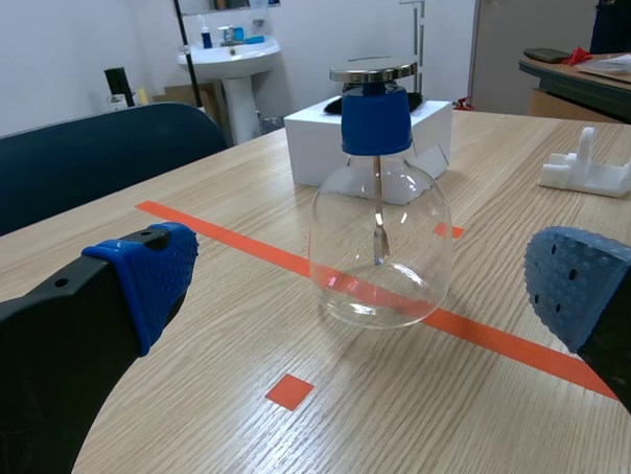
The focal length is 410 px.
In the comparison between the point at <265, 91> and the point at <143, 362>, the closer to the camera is the point at <143, 362>.
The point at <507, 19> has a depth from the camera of 2.5 metres.
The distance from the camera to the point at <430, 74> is 2.8 metres.
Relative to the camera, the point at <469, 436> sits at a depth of 0.2 metres.
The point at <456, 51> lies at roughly 2.6 metres from the camera.
